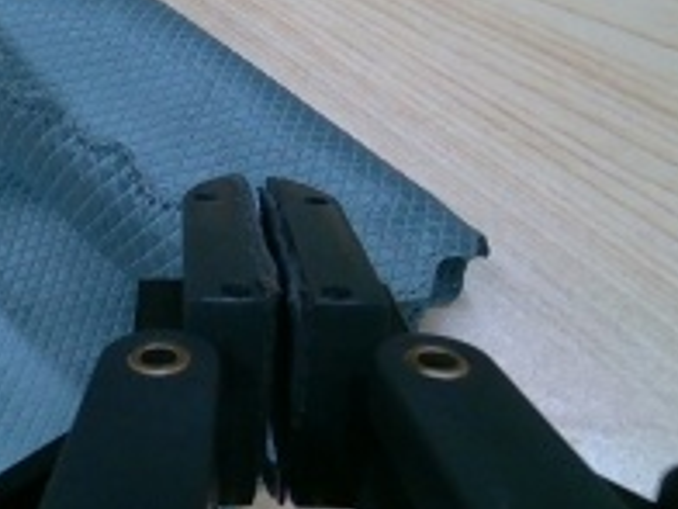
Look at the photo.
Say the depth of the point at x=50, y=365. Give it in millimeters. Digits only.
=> 137
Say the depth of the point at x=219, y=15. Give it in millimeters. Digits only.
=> 192
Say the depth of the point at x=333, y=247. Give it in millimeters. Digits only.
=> 84
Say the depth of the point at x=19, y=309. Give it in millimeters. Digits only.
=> 145
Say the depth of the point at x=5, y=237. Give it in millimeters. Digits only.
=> 154
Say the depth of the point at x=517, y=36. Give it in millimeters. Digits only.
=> 194
